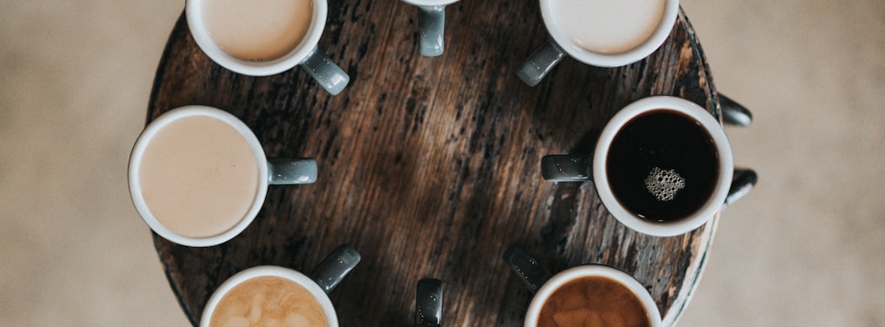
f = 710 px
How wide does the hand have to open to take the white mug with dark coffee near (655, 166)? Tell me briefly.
Something like 0.085 m.
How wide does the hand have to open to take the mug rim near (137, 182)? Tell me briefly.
Something like 0.084 m.
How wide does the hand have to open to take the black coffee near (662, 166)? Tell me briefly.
Something like 0.069 m.
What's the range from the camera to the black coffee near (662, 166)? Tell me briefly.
Approximately 0.449 m.
